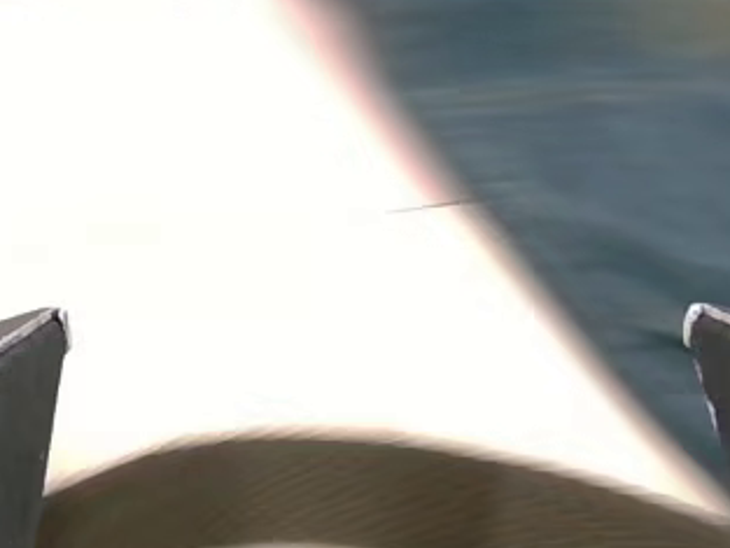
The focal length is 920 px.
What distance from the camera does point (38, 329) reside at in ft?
0.29

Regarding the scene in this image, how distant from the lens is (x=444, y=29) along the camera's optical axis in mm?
334

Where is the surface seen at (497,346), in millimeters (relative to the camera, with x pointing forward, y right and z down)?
(220, 31, 17)

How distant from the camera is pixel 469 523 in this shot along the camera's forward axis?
0.17 metres

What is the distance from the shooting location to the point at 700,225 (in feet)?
0.86

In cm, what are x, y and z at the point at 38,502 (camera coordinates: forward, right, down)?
(8.6, -3.1, 2.2)

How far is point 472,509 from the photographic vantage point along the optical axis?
0.17 metres

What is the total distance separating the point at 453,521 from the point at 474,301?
0.233 ft

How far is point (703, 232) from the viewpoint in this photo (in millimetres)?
260

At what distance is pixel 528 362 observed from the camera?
8.44 inches

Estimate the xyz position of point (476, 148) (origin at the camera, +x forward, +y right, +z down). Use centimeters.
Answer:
(28.0, 3.3, -3.8)

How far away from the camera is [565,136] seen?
11.46 inches

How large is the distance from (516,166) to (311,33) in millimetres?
106

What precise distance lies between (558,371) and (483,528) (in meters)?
0.05

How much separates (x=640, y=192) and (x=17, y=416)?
223mm

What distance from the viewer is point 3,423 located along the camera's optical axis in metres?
0.08

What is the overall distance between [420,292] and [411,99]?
3.50 inches
